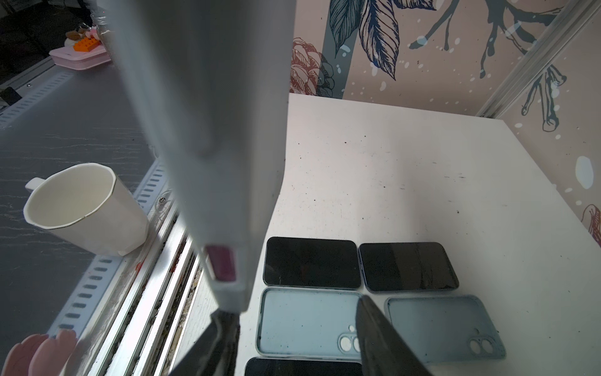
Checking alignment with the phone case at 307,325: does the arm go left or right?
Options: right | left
right
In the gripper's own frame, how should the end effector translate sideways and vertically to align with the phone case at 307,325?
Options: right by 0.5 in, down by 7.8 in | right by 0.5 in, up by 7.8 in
right by 0.5 in, down by 7.8 in
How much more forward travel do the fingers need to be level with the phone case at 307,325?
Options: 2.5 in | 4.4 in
4.4 in
